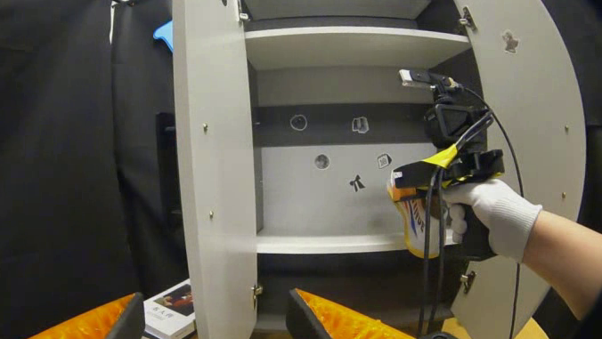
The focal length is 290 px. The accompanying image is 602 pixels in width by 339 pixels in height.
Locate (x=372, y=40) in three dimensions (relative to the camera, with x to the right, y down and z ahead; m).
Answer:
(0.157, -0.281, 0.499)

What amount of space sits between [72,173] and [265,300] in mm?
684

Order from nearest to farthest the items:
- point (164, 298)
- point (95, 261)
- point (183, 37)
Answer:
point (183, 37), point (164, 298), point (95, 261)

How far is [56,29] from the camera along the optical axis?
53.3cm

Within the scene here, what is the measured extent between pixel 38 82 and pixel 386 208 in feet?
3.47

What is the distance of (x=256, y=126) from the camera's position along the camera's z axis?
655 mm

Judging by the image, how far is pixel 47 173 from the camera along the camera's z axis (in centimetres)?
55.2

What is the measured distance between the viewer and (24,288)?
16.47 inches

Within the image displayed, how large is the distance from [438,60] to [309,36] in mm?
359

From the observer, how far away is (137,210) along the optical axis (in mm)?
875

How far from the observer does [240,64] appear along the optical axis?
401 millimetres

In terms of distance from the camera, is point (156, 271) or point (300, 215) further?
point (156, 271)

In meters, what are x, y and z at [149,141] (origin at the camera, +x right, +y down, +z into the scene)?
(-0.512, -0.115, 0.866)

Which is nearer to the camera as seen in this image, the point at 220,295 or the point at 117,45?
the point at 220,295

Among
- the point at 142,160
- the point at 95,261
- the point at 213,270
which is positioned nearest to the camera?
the point at 213,270

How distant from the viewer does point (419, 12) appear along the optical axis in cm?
62.3

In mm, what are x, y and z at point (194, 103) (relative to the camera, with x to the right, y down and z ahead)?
(-92, -68, 233)

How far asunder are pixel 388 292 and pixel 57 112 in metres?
1.04

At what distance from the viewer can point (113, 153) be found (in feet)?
2.69

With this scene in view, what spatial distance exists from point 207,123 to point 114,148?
800mm

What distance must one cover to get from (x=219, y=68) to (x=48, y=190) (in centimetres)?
67.4

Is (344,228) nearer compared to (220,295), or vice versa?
(220,295)

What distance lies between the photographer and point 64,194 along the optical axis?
60.6 centimetres
